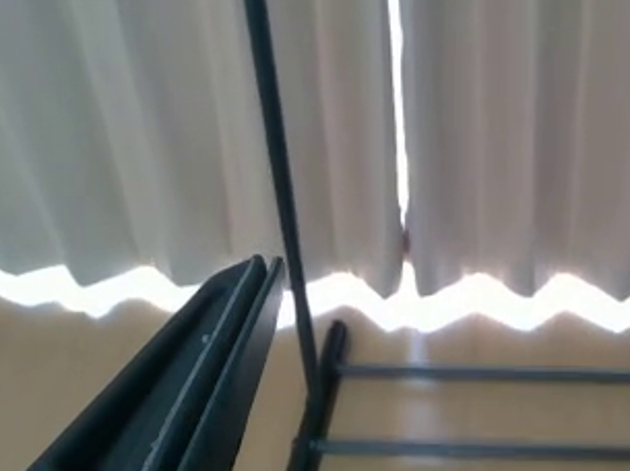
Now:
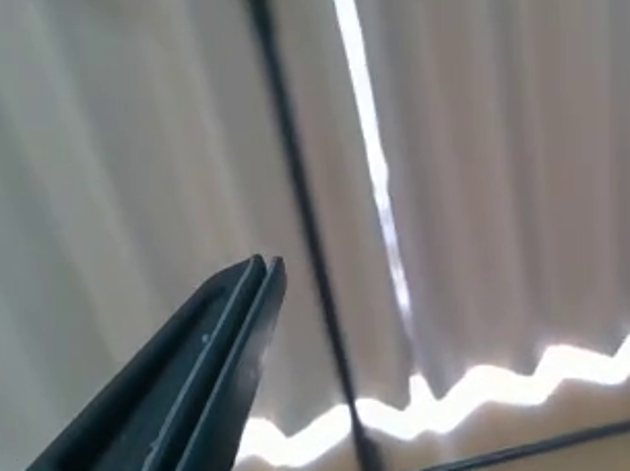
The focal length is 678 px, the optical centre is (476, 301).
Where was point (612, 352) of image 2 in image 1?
[622, 296]
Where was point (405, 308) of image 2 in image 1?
[404, 199]
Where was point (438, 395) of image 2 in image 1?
[425, 293]
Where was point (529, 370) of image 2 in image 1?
[528, 293]
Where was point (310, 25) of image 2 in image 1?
out of view
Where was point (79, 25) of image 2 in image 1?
out of view
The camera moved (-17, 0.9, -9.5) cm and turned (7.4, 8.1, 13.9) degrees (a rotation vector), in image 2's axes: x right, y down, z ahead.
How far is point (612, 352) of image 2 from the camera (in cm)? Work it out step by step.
Match in image 1: (622, 296)
Lens distortion: small
Corrected for the turn = (622, 296) rotated by (-7.4, -8.1, -13.9) degrees = (530, 359)
Parallax in x = 530 - 612 = -82 px
Pixels from centre = 530 - 476 = 54 px
Depth = (focal length * move right - pixels from centre * move ahead) / parallax = (678 * (-17) - 54 * (-9.5)) / (-82) = (-11526 - (-513)) / (-82) = -11013 / (-82) = 134.3 cm
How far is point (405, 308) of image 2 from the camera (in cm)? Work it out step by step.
Match in image 1: (404, 199)
Lens distortion: small
Corrected for the turn = (404, 199) rotated by (-7.4, -8.1, -13.9) degrees = (294, 317)
Parallax in x = 294 - 405 = -111 px
Pixels from centre = 294 - 476 = -182 px
Depth = (focal length * move right - pixels from centre * move ahead) / parallax = (678 * (-17) - (-182) * (-9.5)) / (-111) = (-11526 - 1729) / (-111) = -13255 / (-111) = 119.4 cm
